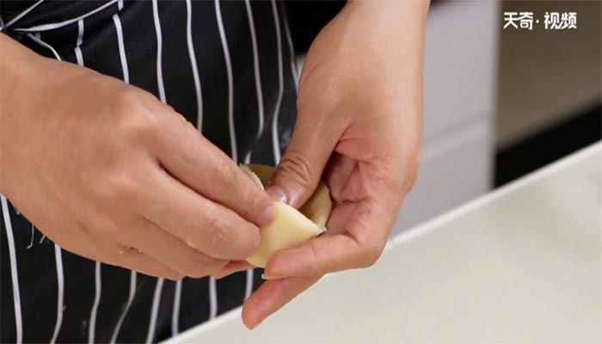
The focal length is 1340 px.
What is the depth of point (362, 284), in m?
0.93
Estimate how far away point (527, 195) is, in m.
0.99
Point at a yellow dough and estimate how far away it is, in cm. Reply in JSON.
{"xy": [289, 218], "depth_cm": 77.8}
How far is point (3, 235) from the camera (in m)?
0.86
